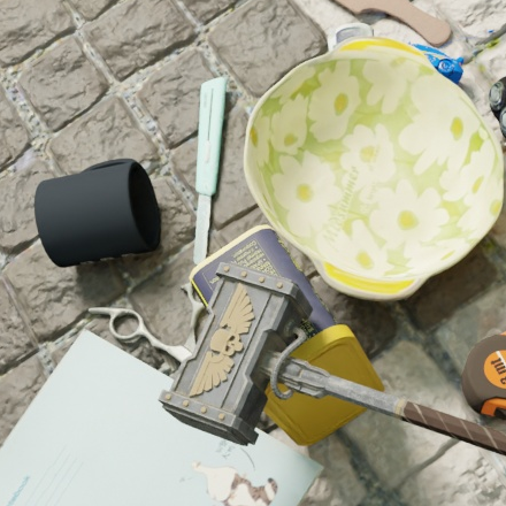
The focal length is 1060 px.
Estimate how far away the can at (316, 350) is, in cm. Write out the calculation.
Edges: (225, 244), (345, 425)
Real span across the line of sight ≈ 15.0 cm
Apparent span = √((345 − 225)² + (425 − 244)²) = 217 px
Distance = focal length × real span ÷ apparent span = 1060 × 15.0 ÷ 217 = 73.3 cm
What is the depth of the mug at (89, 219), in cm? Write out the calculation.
Edges: (36, 225), (158, 204)
Real span across the line of sight ≈ 9.9 cm
Apparent span = √((158 − 36)² + (225 − 204)²) = 124 px
Distance = focal length × real span ÷ apparent span = 1060 × 9.9 ÷ 124 = 84.6 cm
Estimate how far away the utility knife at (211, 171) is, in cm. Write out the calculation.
Edges: (214, 77), (199, 264)
Real span across the line of sight ≈ 15.2 cm
Apparent span = √((214 − 199)² + (264 − 77)²) = 188 px
Distance = focal length × real span ÷ apparent span = 1060 × 15.2 ÷ 188 = 85.7 cm
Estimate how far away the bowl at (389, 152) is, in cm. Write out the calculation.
Edges: (294, 67), (459, 262)
Real span across the line of sight ≈ 18.8 cm
Apparent span = √((459 − 294)² + (262 − 67)²) = 255 px
Distance = focal length × real span ÷ apparent span = 1060 × 18.8 ÷ 255 = 78.1 cm
